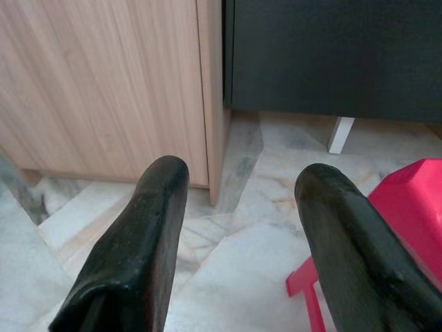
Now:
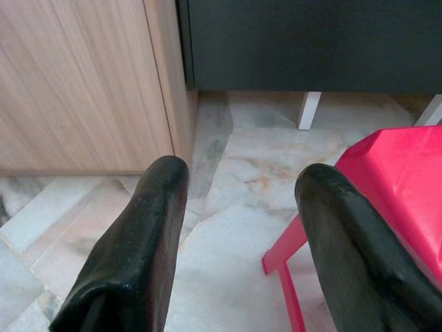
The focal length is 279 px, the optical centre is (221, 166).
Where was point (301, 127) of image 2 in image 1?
[331, 151]
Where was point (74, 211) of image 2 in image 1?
[107, 215]
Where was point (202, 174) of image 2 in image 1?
[231, 190]
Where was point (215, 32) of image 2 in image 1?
[256, 56]
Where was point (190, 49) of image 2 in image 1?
[231, 70]
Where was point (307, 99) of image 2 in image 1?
[340, 124]
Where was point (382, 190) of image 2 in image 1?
[425, 219]
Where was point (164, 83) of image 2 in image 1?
[206, 100]
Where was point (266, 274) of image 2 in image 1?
[290, 295]
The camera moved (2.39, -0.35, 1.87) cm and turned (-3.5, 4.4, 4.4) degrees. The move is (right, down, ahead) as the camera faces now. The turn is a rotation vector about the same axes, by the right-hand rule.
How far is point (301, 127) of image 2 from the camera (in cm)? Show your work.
In image 1: (331, 151)
Lens distortion: small
Without the rotation = (331, 151) rotated by (3.5, -4.4, -4.4) degrees = (305, 127)
Shift in x = 305 - 301 = 4 px, too small to triangulate
Depth ≈ 93.6 cm
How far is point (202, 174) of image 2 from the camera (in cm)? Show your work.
In image 1: (231, 190)
Lens distortion: small
Without the rotation = (231, 190) rotated by (3.5, -4.4, -4.4) degrees = (211, 173)
Shift in x = 211 - 202 = 9 px, too small to triangulate
Depth ≈ 82.2 cm
